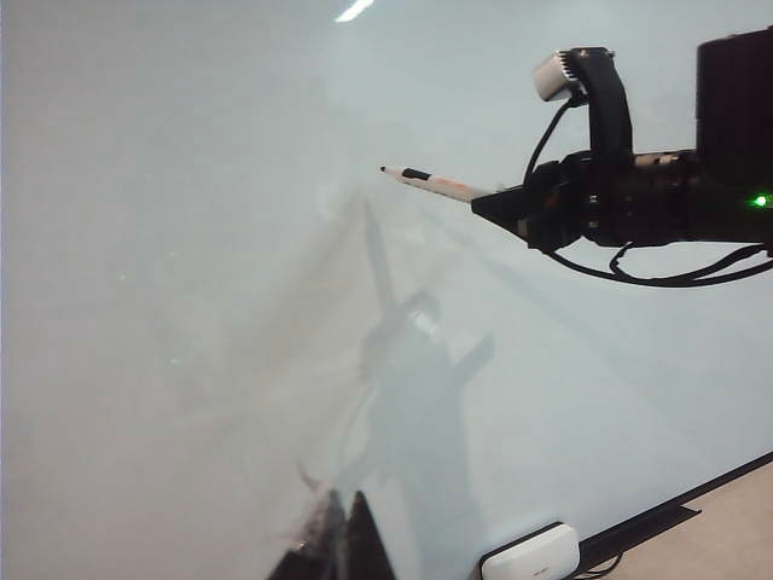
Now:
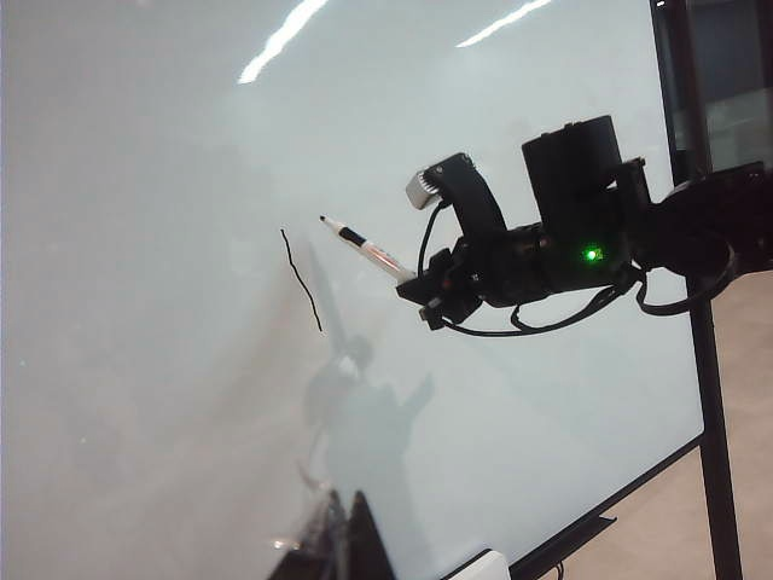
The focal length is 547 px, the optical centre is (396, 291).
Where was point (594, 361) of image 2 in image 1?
[701, 344]
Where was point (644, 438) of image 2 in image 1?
[743, 432]
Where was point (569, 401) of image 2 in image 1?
[666, 384]
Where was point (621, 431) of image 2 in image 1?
[719, 422]
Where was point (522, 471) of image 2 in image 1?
[605, 450]
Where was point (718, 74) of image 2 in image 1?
out of view
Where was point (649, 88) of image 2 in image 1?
out of view
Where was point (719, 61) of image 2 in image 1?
out of view
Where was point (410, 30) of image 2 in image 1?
out of view
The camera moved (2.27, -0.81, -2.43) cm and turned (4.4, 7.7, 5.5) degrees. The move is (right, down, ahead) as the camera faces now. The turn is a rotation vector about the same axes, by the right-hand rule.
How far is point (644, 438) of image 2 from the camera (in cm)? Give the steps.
Match in image 1: (743, 432)
Lens distortion: small
Without the rotation = (743, 432) rotated by (-4.4, -7.7, -5.5) degrees = (666, 437)
Disparity in x = 666 − 644 = 22 px
Pixels from centre = 666 − 396 = 270 px
Depth = (focal length × move right − pixels from centre × move ahead) ÷ disparity = (547 × 2.27 − 270 × (-2.43)) ÷ 22 = (1241.69 − (-656.1)) ÷ 22 = 1897.79 ÷ 22 = 86.3 cm
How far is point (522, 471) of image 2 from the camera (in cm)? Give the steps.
Match in image 1: (605, 450)
Lens distortion: small
Without the rotation = (605, 450) rotated by (-4.4, -7.7, -5.5) degrees = (544, 472)
Disparity in x = 544 − 522 = 22 px
Pixels from centre = 544 − 396 = 148 px
Depth = (focal length × move right − pixels from centre × move ahead) ÷ disparity = (547 × 2.27 − 148 × (-2.43)) ÷ 22 = (1241.69 − (-359.64)) ÷ 22 = 1601.33 ÷ 22 = 72.8 cm
